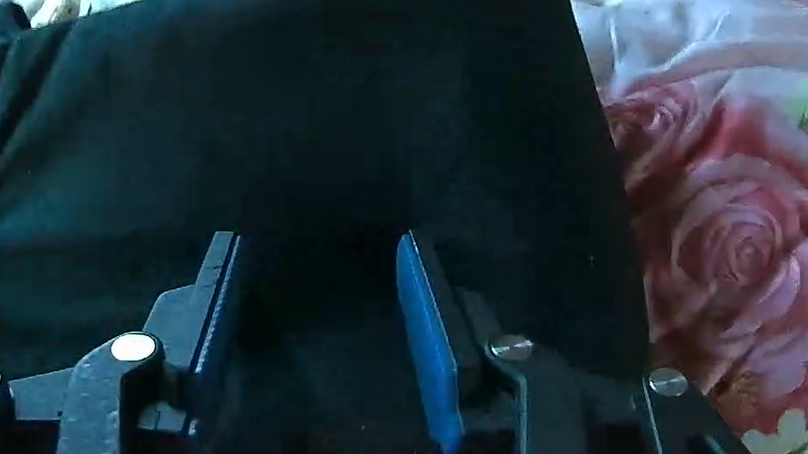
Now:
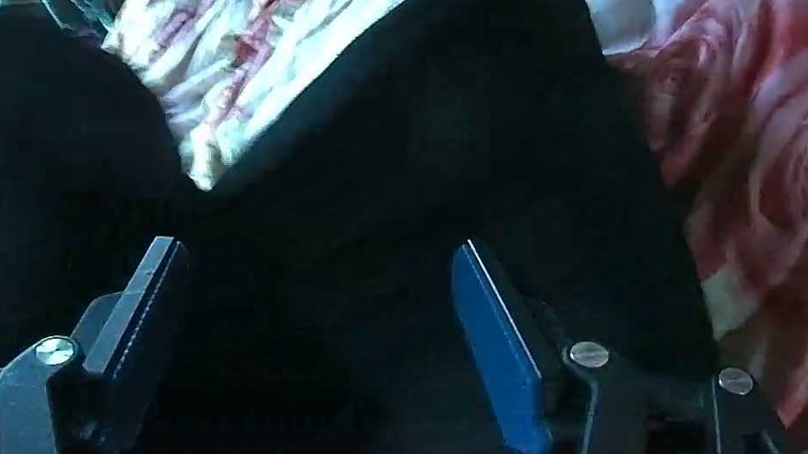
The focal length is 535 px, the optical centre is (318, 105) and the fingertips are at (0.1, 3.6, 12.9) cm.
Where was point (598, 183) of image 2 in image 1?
[565, 172]
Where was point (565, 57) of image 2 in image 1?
[549, 63]
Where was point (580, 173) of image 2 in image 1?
[550, 157]
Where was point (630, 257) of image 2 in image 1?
[581, 248]
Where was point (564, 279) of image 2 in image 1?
[496, 269]
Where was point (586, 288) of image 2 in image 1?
[518, 282]
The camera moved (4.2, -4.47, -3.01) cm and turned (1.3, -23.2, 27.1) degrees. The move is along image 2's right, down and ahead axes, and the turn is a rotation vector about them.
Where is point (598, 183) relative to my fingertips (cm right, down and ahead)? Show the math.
Match in image 1: (565, 172)
Lens distortion: noticeable, but triangulation still works here
Corrected for the turn = (565, 172) rotated by (-1.3, 23.2, -27.1) degrees = (912, -16)
Parallax in x = 912 − 598 = 314 px
Pixels from centre = 912 − 318 = 594 px
Depth = (focal length × move right − pixels from centre × move ahead) ÷ parallax = (535 × 4.2 − 594 × (-3.01)) ÷ 314 = (2247 − (-1787.94)) ÷ 314 = 4034.94 ÷ 314 = 12.9 cm
Right of the camera ≈ 7.6 cm
Down from the camera ≈ 2.1 cm
Offset = (right, down, depth) − fingertips = (7.6, 2.1, 12.9) − (0.1, 3.6, 12.9) = (7.5, -1.5, 0.0) cm
If I closed now, would that point be between the fingertips? no
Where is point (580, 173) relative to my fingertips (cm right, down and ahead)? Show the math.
Match in image 1: (550, 157)
Lens distortion: noticeable, but triangulation still works here
Corrected for the turn = (550, 157) rotated by (-1.3, 23.2, -27.1) degrees = (876, -23)
Parallax in x = 876 − 580 = 296 px
Pixels from centre = 876 − 318 = 558 px
Depth = (focal length × move right − pixels from centre × move ahead) ÷ parallax = (535 × 4.2 − 558 × (-3.01)) ÷ 296 = (2247 − (-1679.58)) ÷ 296 = 3926.58 ÷ 296 = 13.3 cm
Right of the camera ≈ 7.2 cm
Down from the camera ≈ 1.9 cm
Offset = (right, down, depth) − fingertips = (7.2, 1.9, 13.3) − (0.1, 3.6, 12.9) = (7.1, -1.7, 0.4) cm
If I closed now, would that point be between the fingertips? no
